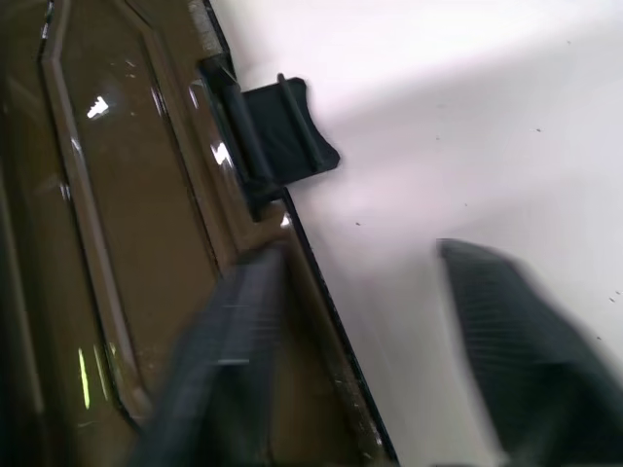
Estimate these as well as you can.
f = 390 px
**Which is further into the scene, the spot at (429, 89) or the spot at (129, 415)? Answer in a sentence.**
My answer is the spot at (429, 89).

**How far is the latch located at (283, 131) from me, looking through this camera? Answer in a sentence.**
The latch located at (283, 131) sits about 11.5 cm away.

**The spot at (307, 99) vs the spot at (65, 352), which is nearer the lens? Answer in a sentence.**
The spot at (65, 352) sits closer.

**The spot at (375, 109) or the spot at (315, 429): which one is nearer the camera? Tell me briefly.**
Going with the spot at (315, 429).

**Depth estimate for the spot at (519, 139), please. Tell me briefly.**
Close to 12.1 cm.

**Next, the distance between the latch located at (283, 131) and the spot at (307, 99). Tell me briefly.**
Estimated: 1.6 cm.

